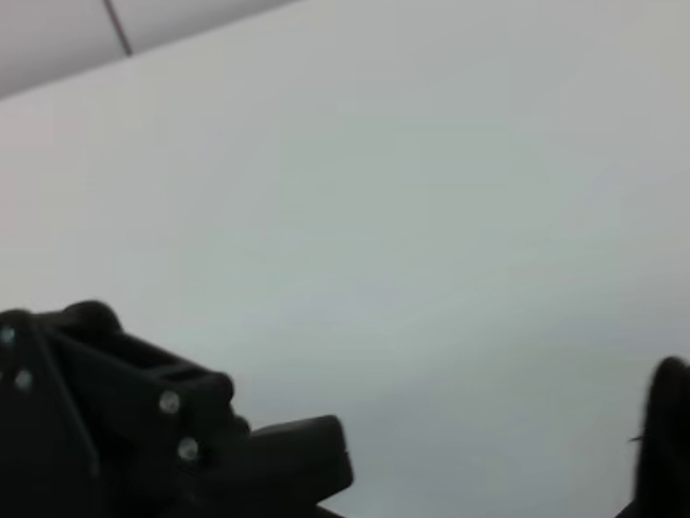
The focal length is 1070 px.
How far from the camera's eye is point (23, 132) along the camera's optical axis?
65.6 centimetres

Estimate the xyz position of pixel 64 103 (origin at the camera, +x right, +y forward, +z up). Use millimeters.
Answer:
(-168, 668, 93)

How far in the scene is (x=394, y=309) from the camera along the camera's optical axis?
19.43 inches

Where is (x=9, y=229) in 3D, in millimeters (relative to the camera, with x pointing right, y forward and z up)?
(-180, 595, 15)

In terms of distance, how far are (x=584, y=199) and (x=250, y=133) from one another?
197 mm

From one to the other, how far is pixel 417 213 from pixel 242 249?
9.0 cm

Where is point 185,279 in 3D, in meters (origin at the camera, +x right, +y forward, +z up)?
(-0.079, 0.540, -0.010)

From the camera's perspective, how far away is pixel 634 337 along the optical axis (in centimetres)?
45.2

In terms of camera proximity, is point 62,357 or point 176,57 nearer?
point 62,357

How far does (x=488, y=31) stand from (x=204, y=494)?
1.577 feet

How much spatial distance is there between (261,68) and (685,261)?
0.292m

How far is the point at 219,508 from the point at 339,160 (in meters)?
0.397

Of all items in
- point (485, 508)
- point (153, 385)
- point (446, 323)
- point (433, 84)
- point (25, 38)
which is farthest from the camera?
point (25, 38)

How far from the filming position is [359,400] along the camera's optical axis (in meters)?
0.461

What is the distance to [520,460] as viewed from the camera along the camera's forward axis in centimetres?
42.1

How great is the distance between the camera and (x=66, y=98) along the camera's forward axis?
67.2 centimetres

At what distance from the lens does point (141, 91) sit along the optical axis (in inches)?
26.00

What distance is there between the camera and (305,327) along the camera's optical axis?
49.9 cm

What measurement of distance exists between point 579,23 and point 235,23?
217 millimetres

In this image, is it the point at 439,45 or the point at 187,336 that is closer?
the point at 187,336

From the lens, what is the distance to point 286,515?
0.186 m

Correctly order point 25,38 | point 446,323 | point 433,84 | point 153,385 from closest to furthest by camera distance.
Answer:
point 153,385, point 446,323, point 433,84, point 25,38

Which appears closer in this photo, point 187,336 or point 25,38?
point 187,336
